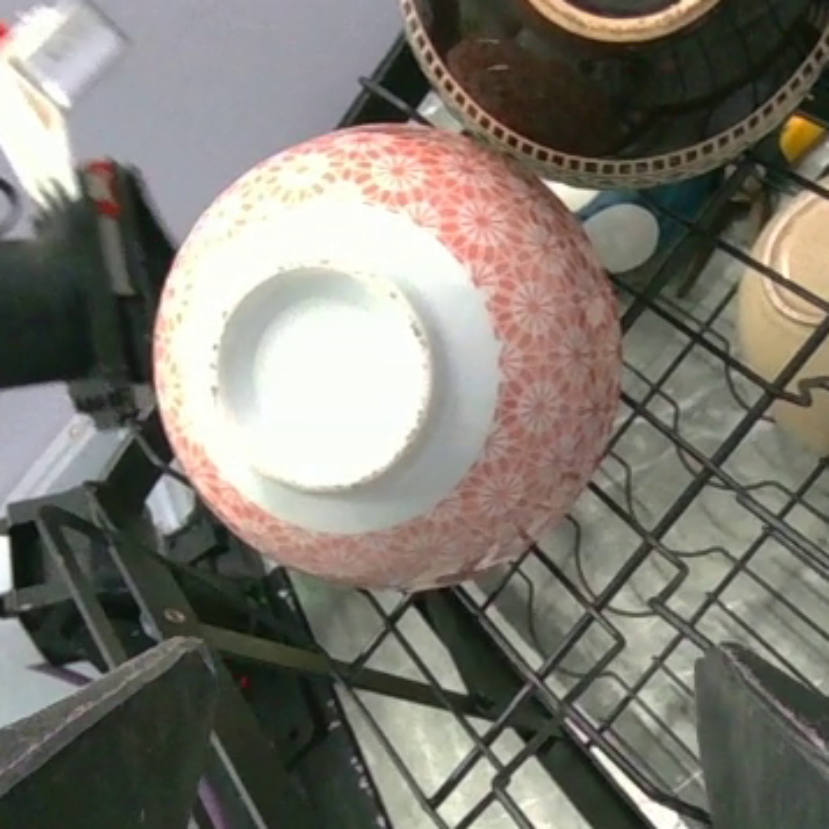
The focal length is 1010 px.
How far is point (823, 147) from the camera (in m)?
0.47
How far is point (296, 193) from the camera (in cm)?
21.3
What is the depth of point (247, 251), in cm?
20.9
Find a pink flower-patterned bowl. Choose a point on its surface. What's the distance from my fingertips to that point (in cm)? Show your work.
Where the fingertips would meet: pixel (453, 661), depth ~ 14.9 cm
Pink flower-patterned bowl: pixel (388, 351), depth ~ 20.4 cm
Ahead = object depth - fingertip depth = 20.4 - 14.9 = 5.5 cm
Right of the fingertips ~ -1.5 cm
Down from the fingertips ~ -5.5 cm
Total distance = sqrt(ahead**2 + right**2 + down**2) = sqrt(5.5**2 + (-1.5)**2 + (-5.5)**2) = 7.9 cm
